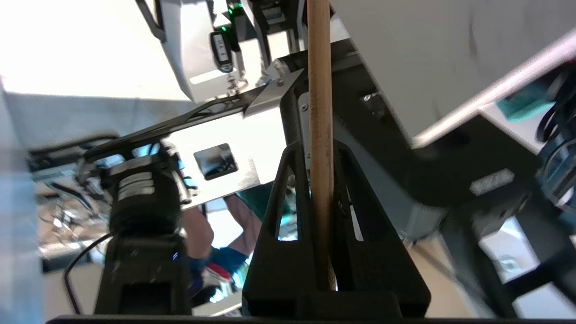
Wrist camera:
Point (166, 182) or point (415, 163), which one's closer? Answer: Point (415, 163) is closer to the camera.
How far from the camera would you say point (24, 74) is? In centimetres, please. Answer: Its depth is about 84.3 cm.
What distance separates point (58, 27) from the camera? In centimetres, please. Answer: It's about 77.2 cm away.
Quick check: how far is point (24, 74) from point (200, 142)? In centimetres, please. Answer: Roughly 82.5 cm.
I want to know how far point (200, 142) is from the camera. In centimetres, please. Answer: 39.4 cm from the camera.
